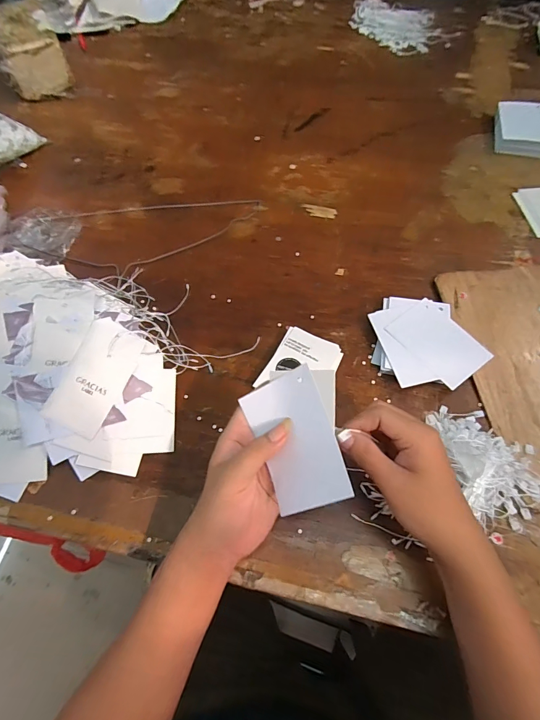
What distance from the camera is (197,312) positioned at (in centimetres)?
46.7

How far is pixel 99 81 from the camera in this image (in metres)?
0.748

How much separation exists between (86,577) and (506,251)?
1154 mm

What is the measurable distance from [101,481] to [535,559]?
41.3 cm

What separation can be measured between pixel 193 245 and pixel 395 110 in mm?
444

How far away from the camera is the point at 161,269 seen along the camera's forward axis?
51.0 cm

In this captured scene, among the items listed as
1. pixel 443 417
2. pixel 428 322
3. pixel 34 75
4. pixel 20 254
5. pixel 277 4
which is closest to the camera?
pixel 443 417

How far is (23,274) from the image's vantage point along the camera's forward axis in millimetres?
451

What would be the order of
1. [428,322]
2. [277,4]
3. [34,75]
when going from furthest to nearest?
[277,4] > [34,75] > [428,322]

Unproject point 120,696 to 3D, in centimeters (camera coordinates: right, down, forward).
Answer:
(-11.0, 24.8, 26.2)

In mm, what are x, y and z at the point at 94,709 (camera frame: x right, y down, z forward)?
(-127, 254, 258)

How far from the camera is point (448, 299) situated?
17.86 inches

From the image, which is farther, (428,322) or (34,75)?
(34,75)

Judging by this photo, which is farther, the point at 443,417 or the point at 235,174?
the point at 235,174

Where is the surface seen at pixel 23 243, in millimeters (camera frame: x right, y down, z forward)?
(-346, -163, 521)

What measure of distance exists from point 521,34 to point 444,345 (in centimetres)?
78.5

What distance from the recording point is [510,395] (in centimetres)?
39.5

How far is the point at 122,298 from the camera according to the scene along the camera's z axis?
467 millimetres

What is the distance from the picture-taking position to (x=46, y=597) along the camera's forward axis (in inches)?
36.51

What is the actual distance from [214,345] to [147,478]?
0.166 meters

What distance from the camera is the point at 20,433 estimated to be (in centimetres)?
37.0

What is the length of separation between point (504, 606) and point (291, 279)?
15.59 inches

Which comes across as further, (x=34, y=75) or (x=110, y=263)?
(x=34, y=75)
